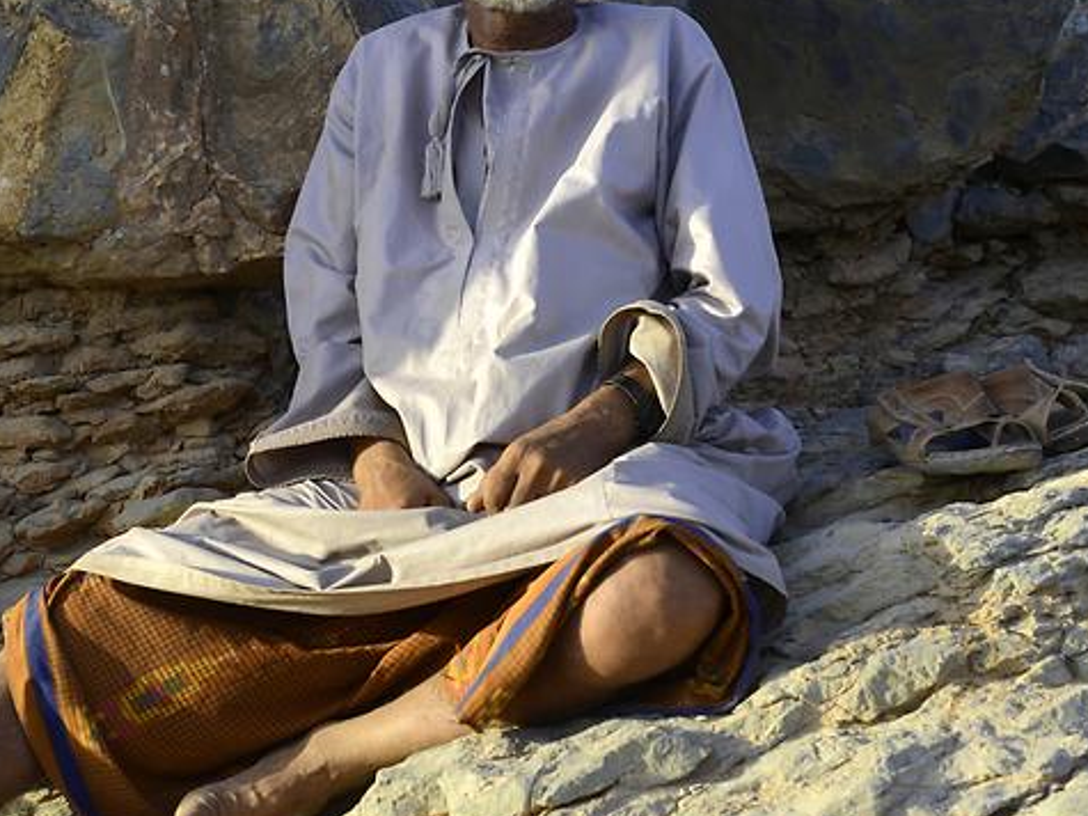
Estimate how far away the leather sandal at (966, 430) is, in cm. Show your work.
Edges: (873, 438), (1036, 428)
Real span: about 26.6 cm
Span in pixels = sqrt((1036 - 873)^2 + (438 - 428)^2) = 163 px
Focal length: about 2070 px
Distance from the camera = focal length * real span / span in pixels = 2070 * 26.6 / 163 = 337.8 cm
